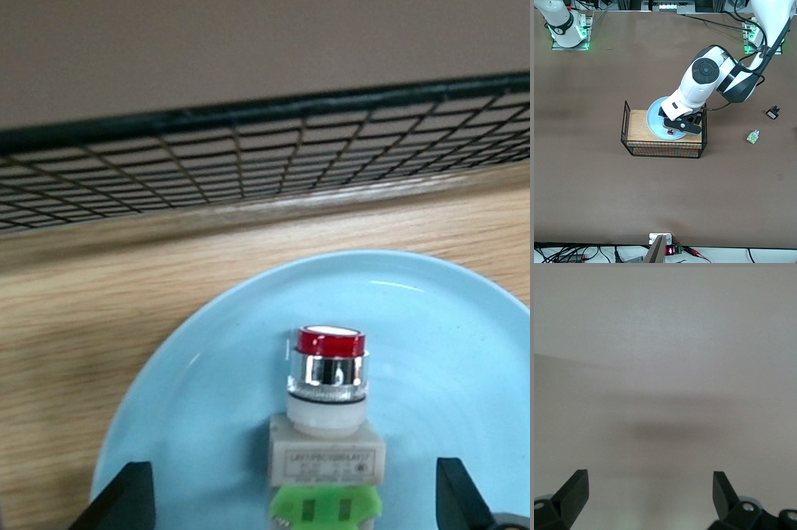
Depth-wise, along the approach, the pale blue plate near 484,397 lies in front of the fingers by 3.3 centimeters.
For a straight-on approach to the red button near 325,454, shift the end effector 1.0 centimeters to the right and 0.9 centimeters up.
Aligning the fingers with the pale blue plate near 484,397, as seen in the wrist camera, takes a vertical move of 1.5 centimeters up.
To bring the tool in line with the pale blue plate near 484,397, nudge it right.
